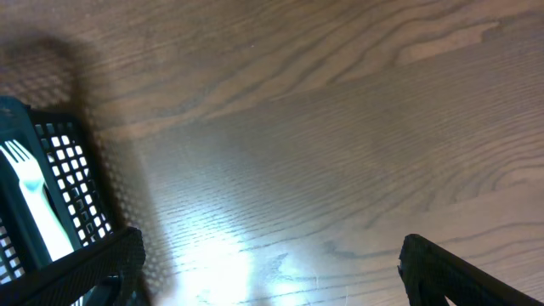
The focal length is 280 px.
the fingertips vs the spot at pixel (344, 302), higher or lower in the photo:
higher
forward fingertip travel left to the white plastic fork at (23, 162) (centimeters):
18
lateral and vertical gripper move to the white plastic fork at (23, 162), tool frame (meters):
left by 0.26, down by 0.06
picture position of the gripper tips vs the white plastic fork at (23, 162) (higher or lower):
lower
